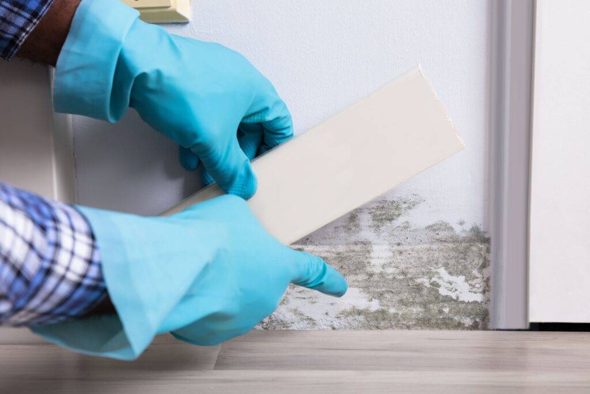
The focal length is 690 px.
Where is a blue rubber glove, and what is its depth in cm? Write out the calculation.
Pixel: (189, 277)
Edges: (33, 329), (323, 261)
Size in pixels = sqrt((323 - 33)**2 + (329 - 261)**2) = 298 px
True size ~ 24.0 cm
Distance from the camera = focal length * true size / size in pixels = 690 * 24.0 / 298 = 55.6 cm
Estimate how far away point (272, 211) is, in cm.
72.5
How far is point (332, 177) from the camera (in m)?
0.720
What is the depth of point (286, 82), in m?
0.760
